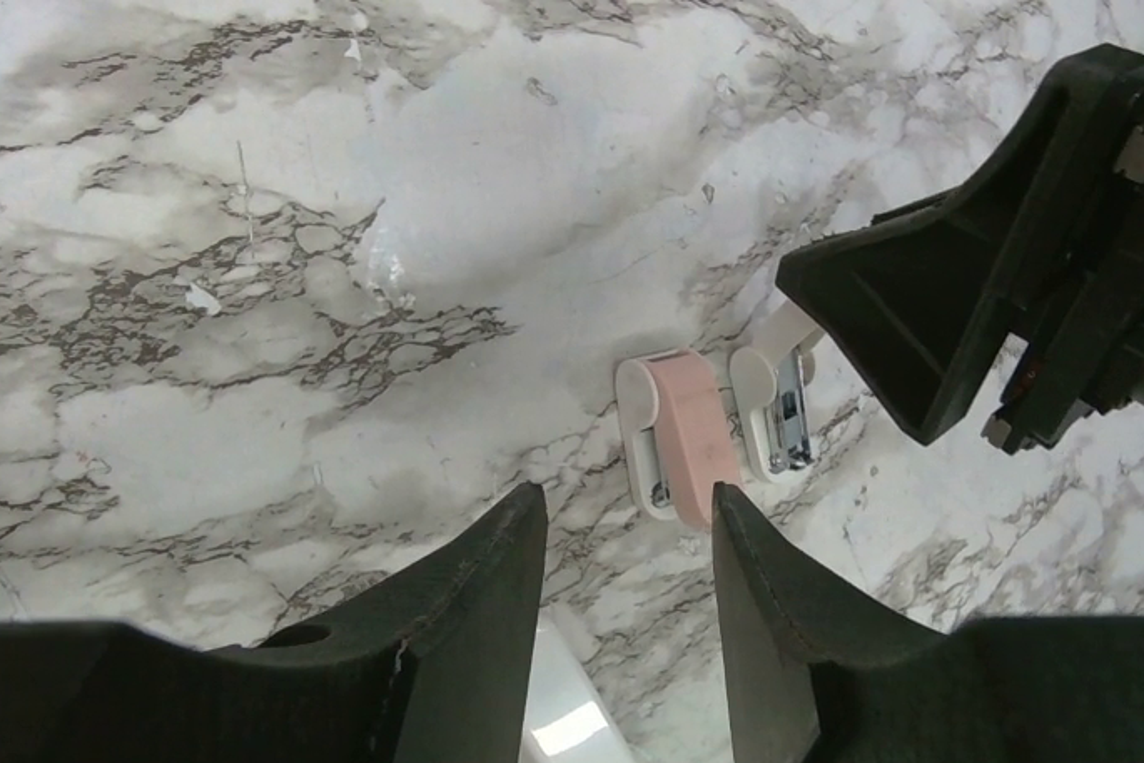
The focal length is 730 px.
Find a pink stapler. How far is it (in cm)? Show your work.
Location: (673, 424)
Endpoints: (661, 352), (694, 526)
Size in the image = sqrt((694 - 661)^2 + (526 - 352)^2) = 177 px
Actual size: about 6.3 cm
Distance from the camera = focal length * actual size / size in the image = 730 * 6.3 / 177 = 26.0 cm
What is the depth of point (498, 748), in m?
0.10
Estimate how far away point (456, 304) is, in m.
0.24
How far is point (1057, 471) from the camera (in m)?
0.48
